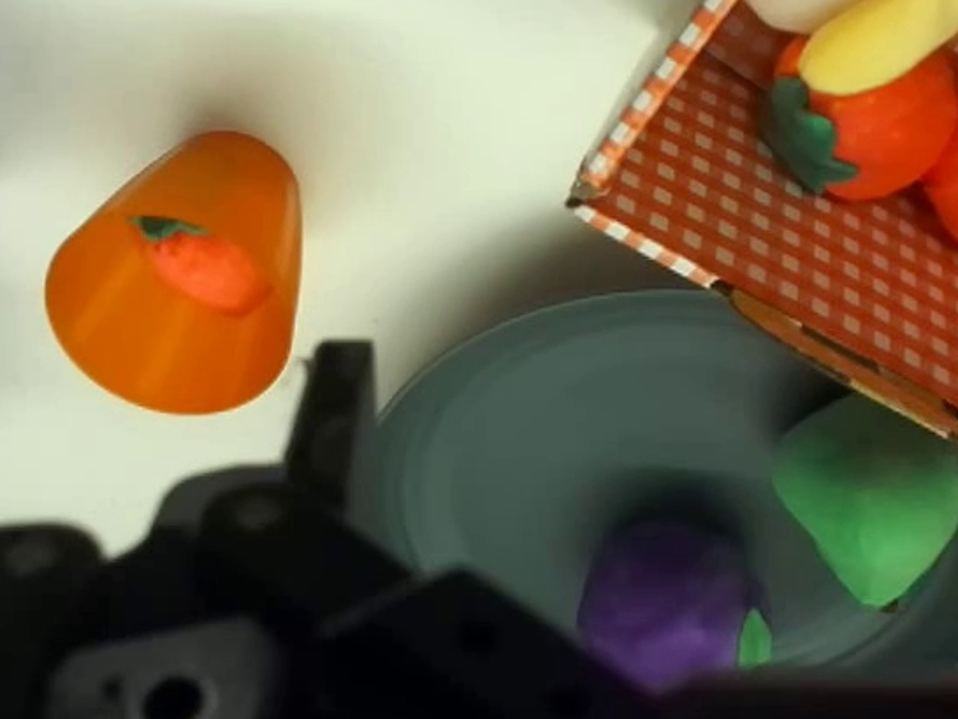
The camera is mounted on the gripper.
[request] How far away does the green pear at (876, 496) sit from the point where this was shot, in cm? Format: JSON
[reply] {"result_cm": 42.9}
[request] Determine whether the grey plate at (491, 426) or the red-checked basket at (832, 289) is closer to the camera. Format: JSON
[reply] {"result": "red-checked basket"}
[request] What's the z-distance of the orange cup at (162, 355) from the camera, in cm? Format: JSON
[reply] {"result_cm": 43.1}
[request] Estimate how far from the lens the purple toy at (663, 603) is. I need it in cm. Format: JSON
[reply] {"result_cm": 46.7}
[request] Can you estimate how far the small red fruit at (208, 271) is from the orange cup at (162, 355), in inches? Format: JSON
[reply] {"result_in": 1.3}
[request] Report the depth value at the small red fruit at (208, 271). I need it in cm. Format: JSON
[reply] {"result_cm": 42.3}
